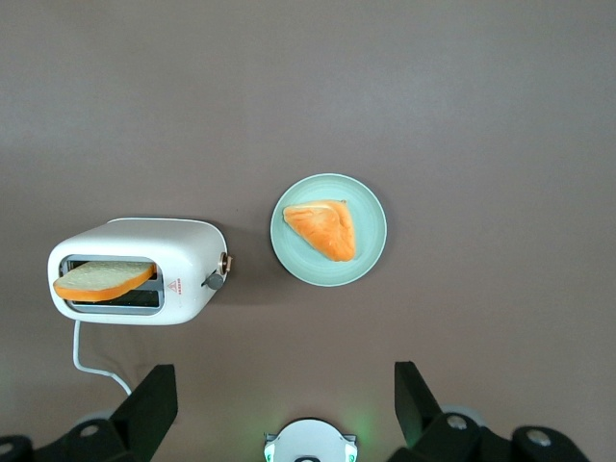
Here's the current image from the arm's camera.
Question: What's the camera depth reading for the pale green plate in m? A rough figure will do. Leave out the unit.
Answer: 0.66

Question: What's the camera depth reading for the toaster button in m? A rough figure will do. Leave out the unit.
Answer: 0.54

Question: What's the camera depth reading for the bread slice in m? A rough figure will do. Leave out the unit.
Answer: 0.49

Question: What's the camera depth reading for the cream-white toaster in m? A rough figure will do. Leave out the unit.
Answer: 0.53

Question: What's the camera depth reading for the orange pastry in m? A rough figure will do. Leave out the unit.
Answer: 0.61

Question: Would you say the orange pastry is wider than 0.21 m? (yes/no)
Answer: No.

